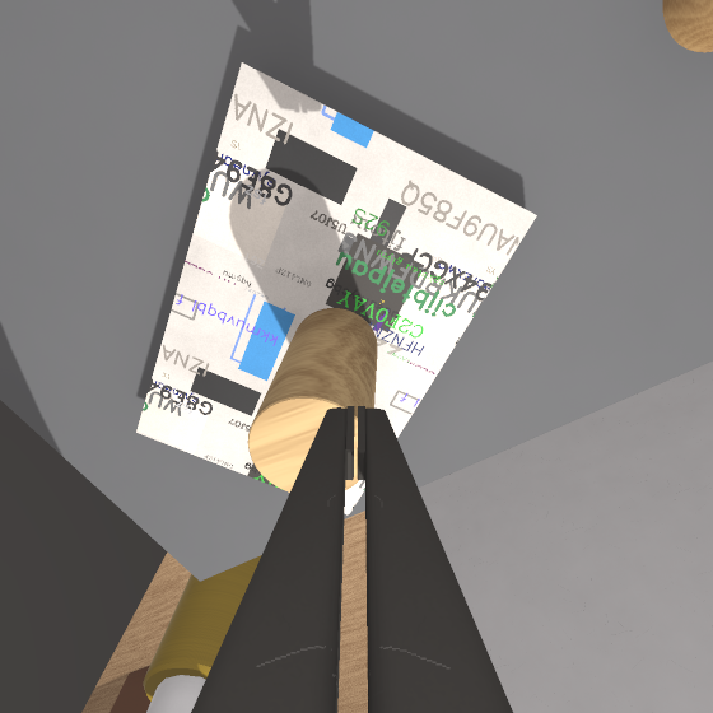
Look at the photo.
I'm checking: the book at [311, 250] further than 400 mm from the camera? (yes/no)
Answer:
No
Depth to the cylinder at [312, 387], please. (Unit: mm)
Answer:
About 152 mm
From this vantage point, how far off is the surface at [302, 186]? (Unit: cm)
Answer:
About 19.7 cm
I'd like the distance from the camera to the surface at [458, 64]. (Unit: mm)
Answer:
About 191 mm
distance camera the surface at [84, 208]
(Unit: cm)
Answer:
About 22.8 cm
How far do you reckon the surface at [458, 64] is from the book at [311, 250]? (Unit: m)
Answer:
About 0.100 m
